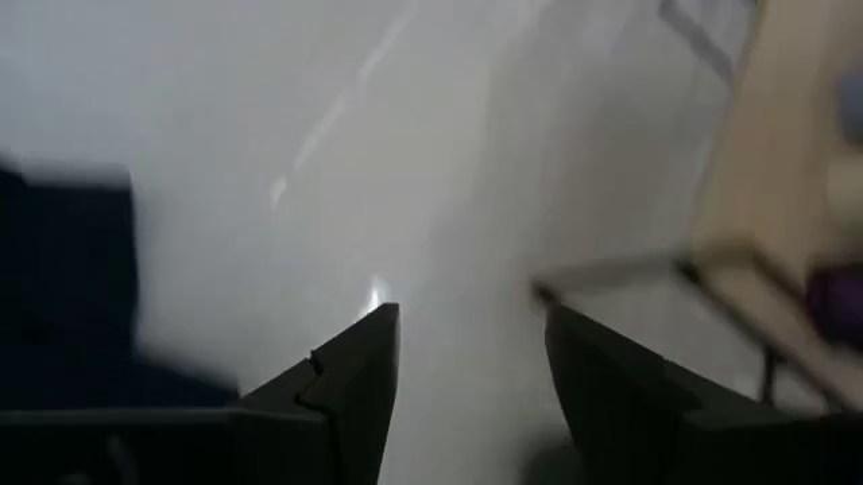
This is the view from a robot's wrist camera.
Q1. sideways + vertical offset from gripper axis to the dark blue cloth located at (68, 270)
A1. To center the dark blue cloth located at (68, 270) on the tool axis, the gripper moves 21.4 centimetres left and 3.8 centimetres down.

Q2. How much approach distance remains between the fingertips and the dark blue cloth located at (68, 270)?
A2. The dark blue cloth located at (68, 270) is 12.3 centimetres ahead.

